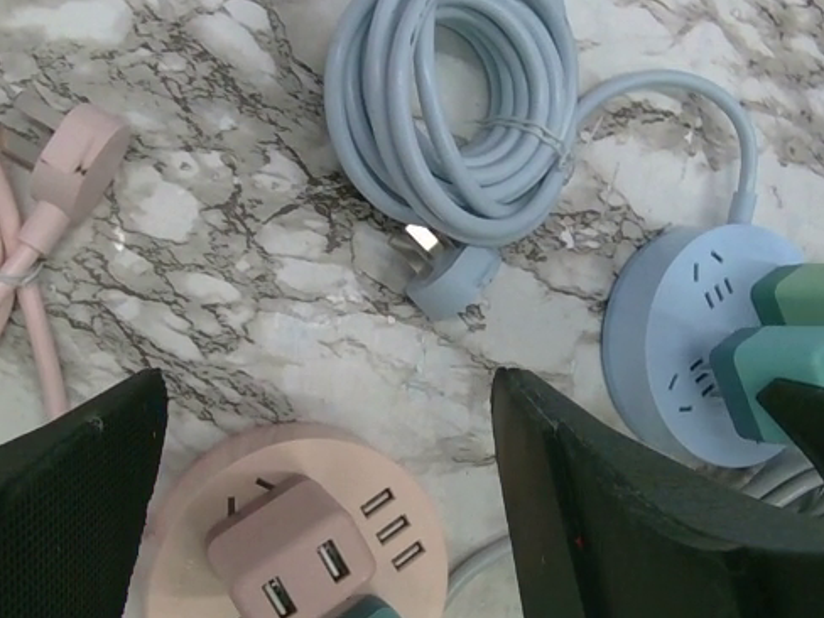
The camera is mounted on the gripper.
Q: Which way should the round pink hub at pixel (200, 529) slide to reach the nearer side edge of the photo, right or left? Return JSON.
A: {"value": "left"}
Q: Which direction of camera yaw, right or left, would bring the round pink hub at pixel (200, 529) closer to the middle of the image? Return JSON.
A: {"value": "left"}
